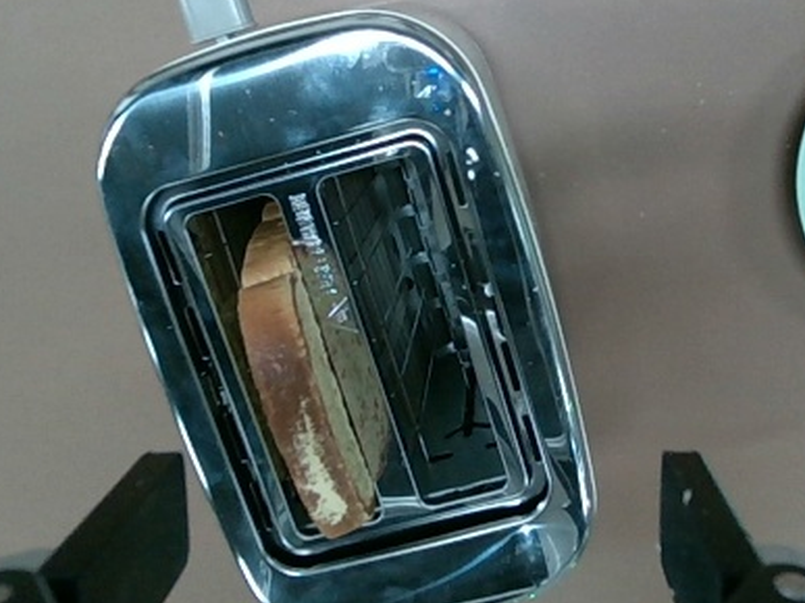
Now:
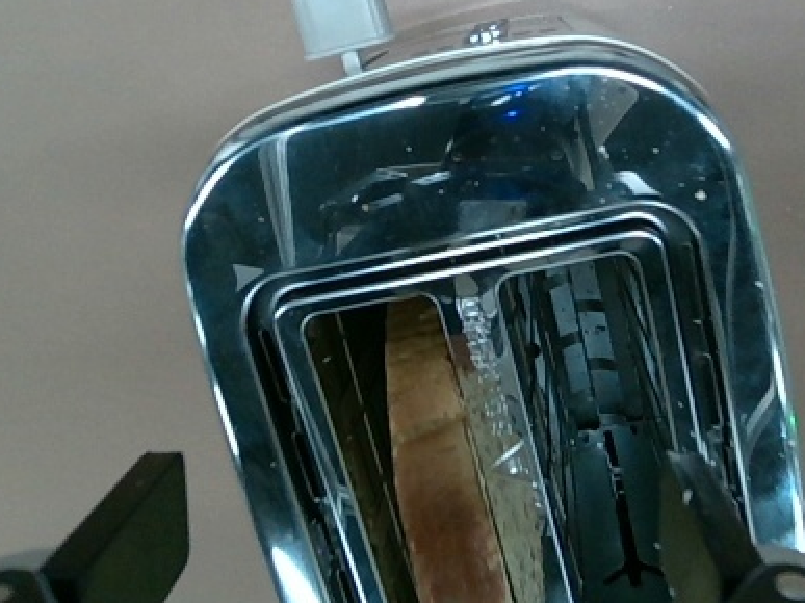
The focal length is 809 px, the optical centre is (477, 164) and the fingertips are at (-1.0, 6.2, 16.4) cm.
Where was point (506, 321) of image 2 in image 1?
[330, 211]
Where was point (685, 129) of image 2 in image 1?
[432, 67]
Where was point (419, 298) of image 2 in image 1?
[264, 197]
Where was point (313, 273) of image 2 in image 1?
[189, 183]
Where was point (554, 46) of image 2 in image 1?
[347, 17]
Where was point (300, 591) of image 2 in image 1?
[196, 426]
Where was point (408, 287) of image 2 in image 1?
[256, 190]
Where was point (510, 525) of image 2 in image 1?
[350, 371]
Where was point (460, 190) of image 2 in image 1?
[285, 117]
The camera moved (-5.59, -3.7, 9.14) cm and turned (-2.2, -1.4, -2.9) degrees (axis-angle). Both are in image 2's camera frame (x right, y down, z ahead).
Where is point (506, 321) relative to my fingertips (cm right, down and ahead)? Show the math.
Match in image 1: (330, 211)
Lens distortion: small
With the camera's turn undone = (330, 211) rotated by (2.2, 1.4, 2.9) degrees = (349, 173)
Disparity in x = 349 - 506 = -157 px
Pixels from centre = 349 - 477 = -128 px
Depth = (focal length * move right - pixels from centre * move ahead) / disparity = (809 * (-5.59) - (-128) * 9.14) / (-157) = (-4522.31 - (-1169.92)) / (-157) = -3352.39 / (-157) = 21.4 cm
Right of the camera = (x - centre x) * depth / focal length = (506 - 477) * 21.4 / 809 = 0.8 cm
Down from the camera = (y - centre y) * depth / focal length = (321 - 164) * 21.4 / 809 = 4.2 cm
Offset = (right, down, depth) - fingertips = (0.8, 4.2, 21.4) - (-1.0, 6.2, 16.4) = (1.8, -2.0, 5.0) cm
Between the fingers? no
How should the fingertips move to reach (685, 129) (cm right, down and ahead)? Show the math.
Match in image 1: (432, 67)
Lens distortion: small
With the camera's turn undone = (432, 67) rotated by (2.2, 1.4, 2.9) degrees = (457, 34)
Disparity in x = 457 - 685 = -228 px
Pixels from centre = 457 - 477 = -20 px
Depth = (focal length * move right - pixels from centre * move ahead) / disparity = (809 * (-5.59) - (-20) * 9.14) / (-228) = (-4522.31 - (-182.8)) / (-228) = -4339.51 / (-228) = 19.0 cm
Right of the camera = (x - centre x) * depth / focal length = (685 - 477) * 19.0 / 809 = 4.9 cm
Down from the camera = (y - centre y) * depth / focal length = (129 - 164) * 19.0 / 809 = -0.8 cm
Offset = (right, down, depth) - fingertips = (4.9, -0.8, 19.0) - (-1.0, 6.2, 16.4) = (5.9, -7.0, 2.6) cm
Between the fingers? no
